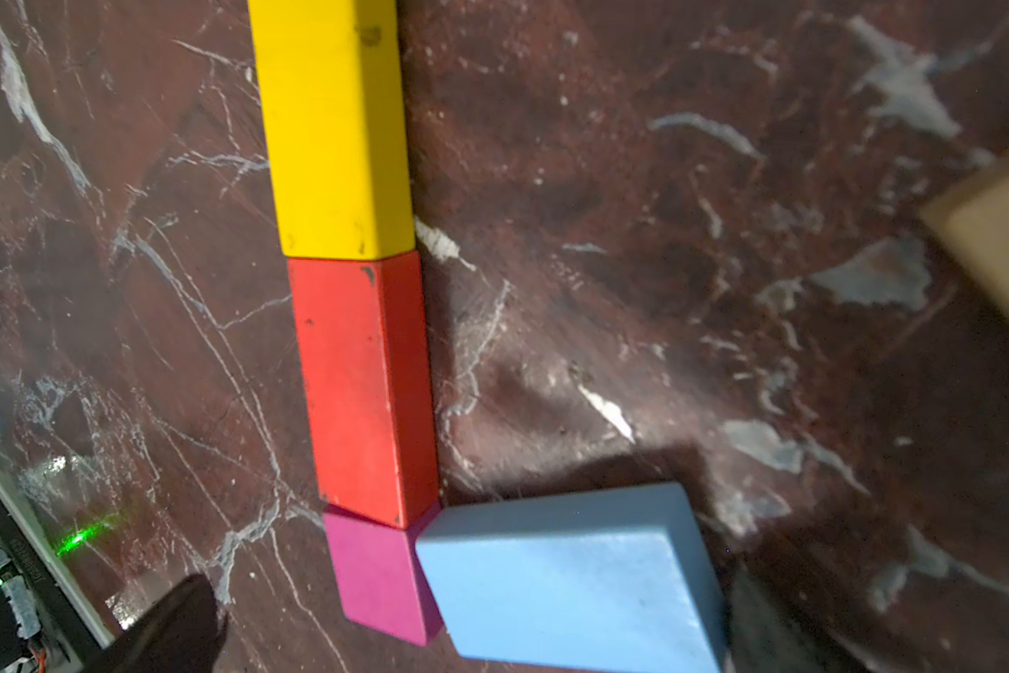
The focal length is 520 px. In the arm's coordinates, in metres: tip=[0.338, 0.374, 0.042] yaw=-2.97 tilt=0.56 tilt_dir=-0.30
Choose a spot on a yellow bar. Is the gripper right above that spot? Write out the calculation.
Yellow bar: pixel (329, 59)
Where the gripper would land: (506, 549)
Error right in the image ≈ -0.038 m
Error up in the image ≈ 0.092 m
Image right, in the arm's axes = (cos(yaw), sin(yaw)) = (cos(-2.97), sin(-2.97)) = (-0.985, -0.171)
Image up, in the arm's axes = (-sin(yaw), cos(yaw)) = (0.171, -0.985)
Move = error right × image right + error up × image up = -0.038 × (-0.985, -0.171) + 0.092 × (0.171, -0.985) = (0.053, -0.084) m
New position = tip + move = (0.338, 0.374) + (0.053, -0.084) = (0.391, 0.290) m
Distance to move = √(0.053² + (-0.084)²) = 0.099 m
Lined up (within 0.02 m)? 0.099 ≥ 0.02, so no
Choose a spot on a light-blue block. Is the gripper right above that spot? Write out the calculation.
Light-blue block: pixel (572, 578)
Where the gripper would land: (506, 549)
Error right in the image ≈ 0.015 m
Error up in the image ≈ -0.001 m
Image right, in the arm's axes = (cos(yaw), sin(yaw)) = (cos(-2.97), sin(-2.97)) = (-0.985, -0.171)
Image up, in the arm's axes = (-sin(yaw), cos(yaw)) = (0.171, -0.985)
Move = error right × image right + error up × image up = 0.015 × (-0.985, -0.171) + (-0.001) × (0.171, -0.985) = (-0.015, -0.002) m
New position = tip + move = (0.338, 0.374) + (-0.015, -0.002) = (0.323, 0.372) m
Distance to move = √((-0.015)² + (-0.002)²) = 0.015 m
Lined up (within 0.02 m)? 0.015 < 0.02, so yes
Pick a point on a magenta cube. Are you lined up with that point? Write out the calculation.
Magenta cube: pixel (377, 581)
Where the gripper would land: (506, 549)
Error right in the image ≈ -0.036 m
Error up in the image ≈ -0.023 m
Image right, in the arm's axes = (cos(yaw), sin(yaw)) = (cos(-2.97), sin(-2.97)) = (-0.985, -0.171)
Image up, in the arm's axes = (-sin(yaw), cos(yaw)) = (0.171, -0.985)
Move = error right × image right + error up × image up = -0.036 × (-0.985, -0.171) + (-0.023) × (0.171, -0.985) = (0.032, 0.029) m
New position = tip + move = (0.338, 0.374) + (0.032, 0.029) = (0.370, 0.403) m
Distance to move = √(0.032² + 0.029²) = 0.043 m
Lined up (within 0.02 m)? 0.043 ≥ 0.02, so no
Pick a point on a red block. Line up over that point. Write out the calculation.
Red block: pixel (366, 379)
Where the gripper would land: (506, 549)
Error right in the image ≈ -0.035 m
Error up in the image ≈ 0.028 m
Image right, in the arm's axes = (cos(yaw), sin(yaw)) = (cos(-2.97), sin(-2.97)) = (-0.985, -0.171)
Image up, in the arm's axes = (-sin(yaw), cos(yaw)) = (0.171, -0.985)
Move = error right × image right + error up × image up = -0.035 × (-0.985, -0.171) + 0.028 × (0.171, -0.985) = (0.039, -0.022) m
New position = tip + move = (0.338, 0.374) + (0.039, -0.022) = (0.377, 0.352) m
Distance to move = √(0.039² + (-0.022)²) = 0.045 m
Lined up before the move (within 0.02 m)? 0.045 ≥ 0.02, so no
